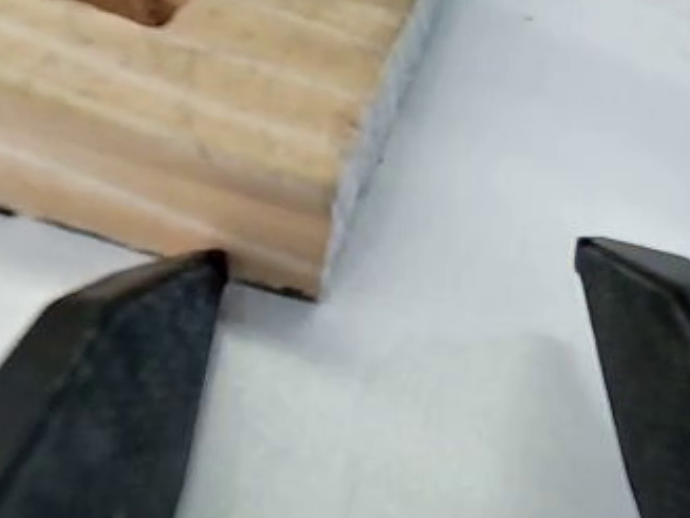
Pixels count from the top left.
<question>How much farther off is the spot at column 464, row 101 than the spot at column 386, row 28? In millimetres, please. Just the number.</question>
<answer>32</answer>
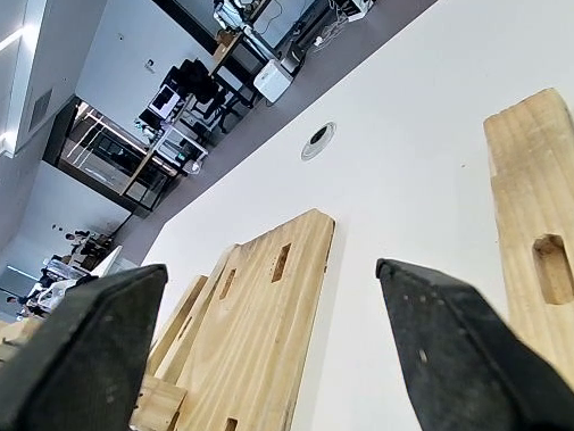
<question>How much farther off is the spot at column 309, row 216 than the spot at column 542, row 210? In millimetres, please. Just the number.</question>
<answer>142</answer>
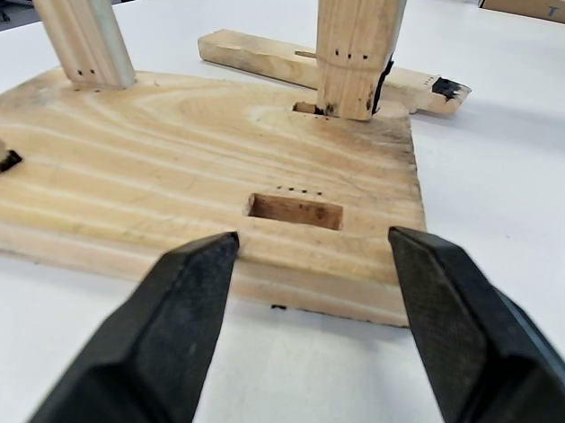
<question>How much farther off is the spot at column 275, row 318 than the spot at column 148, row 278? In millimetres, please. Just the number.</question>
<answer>44</answer>
